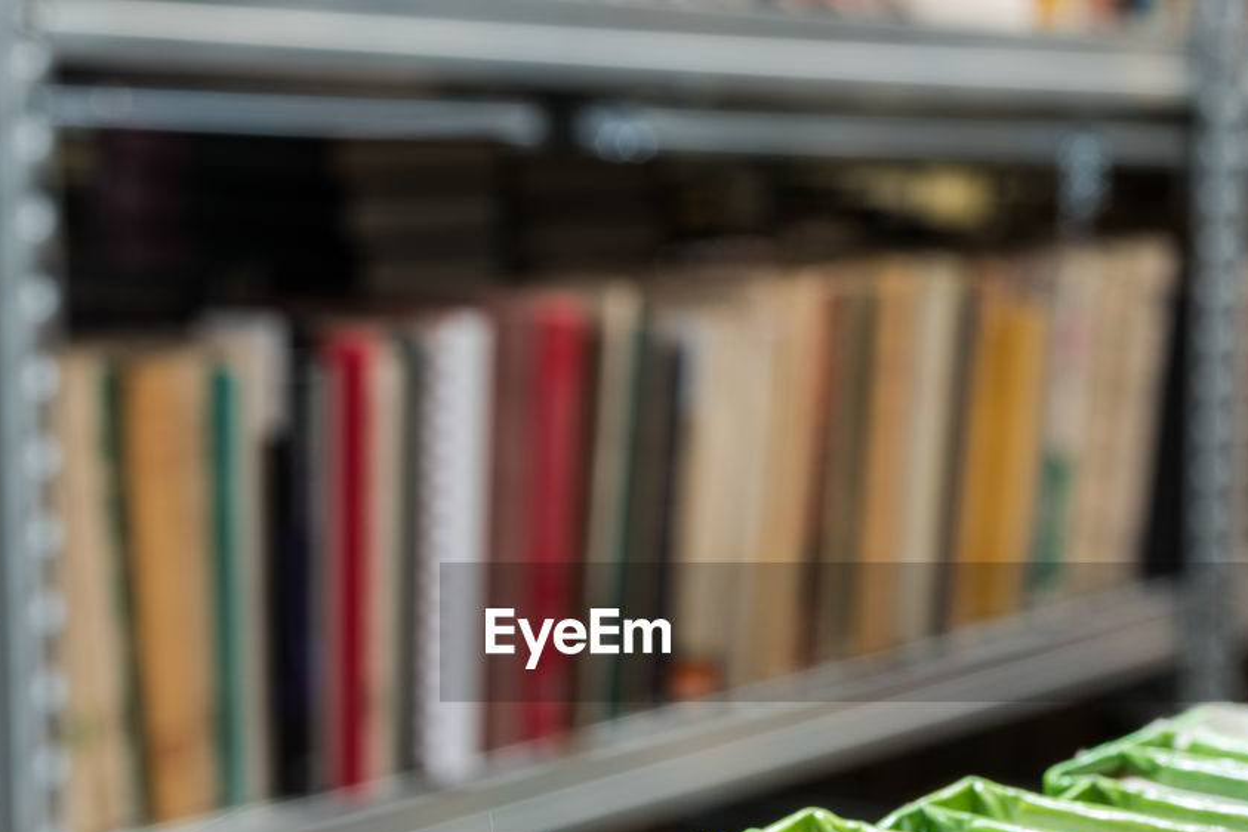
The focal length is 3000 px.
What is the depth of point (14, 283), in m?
1.23
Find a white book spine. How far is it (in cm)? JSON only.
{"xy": [452, 542], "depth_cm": 141.7}
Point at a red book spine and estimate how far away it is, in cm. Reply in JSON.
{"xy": [350, 554], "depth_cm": 138.3}
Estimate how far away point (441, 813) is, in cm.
139.7
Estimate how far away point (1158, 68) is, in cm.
168.2
